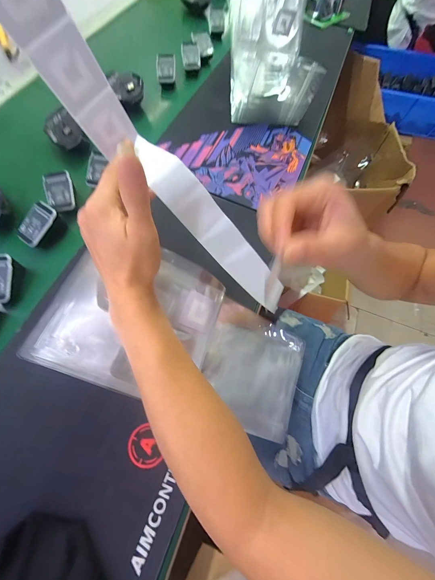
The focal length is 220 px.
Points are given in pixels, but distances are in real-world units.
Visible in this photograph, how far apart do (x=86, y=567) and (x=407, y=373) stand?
44.8 centimetres

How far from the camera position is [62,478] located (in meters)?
0.30

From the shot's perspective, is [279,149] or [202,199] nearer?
[202,199]

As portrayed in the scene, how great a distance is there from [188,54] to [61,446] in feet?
2.86

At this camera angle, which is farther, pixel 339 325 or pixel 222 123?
pixel 339 325

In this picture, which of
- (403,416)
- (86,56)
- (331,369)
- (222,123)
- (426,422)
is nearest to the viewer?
(86,56)

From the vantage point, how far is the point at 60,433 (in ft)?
1.13

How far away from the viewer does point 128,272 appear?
0.20m

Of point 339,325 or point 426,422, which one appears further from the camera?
point 339,325

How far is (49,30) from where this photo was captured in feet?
0.50

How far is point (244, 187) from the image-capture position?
44.4 cm

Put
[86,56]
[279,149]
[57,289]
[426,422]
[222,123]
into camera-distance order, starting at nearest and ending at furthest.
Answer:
[86,56] < [426,422] < [57,289] < [279,149] < [222,123]

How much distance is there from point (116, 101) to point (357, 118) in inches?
43.97

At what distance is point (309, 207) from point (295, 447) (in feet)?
1.34

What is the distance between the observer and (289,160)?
0.48 m

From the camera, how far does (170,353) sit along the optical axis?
201 mm

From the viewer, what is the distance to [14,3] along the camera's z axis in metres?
0.14

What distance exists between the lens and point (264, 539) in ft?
0.55

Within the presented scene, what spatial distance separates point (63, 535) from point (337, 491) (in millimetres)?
399

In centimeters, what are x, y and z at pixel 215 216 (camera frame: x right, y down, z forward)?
(-0.4, -8.0, 25.0)

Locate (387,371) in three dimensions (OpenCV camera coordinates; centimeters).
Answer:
(25.6, 12.4, 35.1)

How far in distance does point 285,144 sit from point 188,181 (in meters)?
0.38

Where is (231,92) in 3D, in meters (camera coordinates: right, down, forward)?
(0.029, -0.453, 0.524)
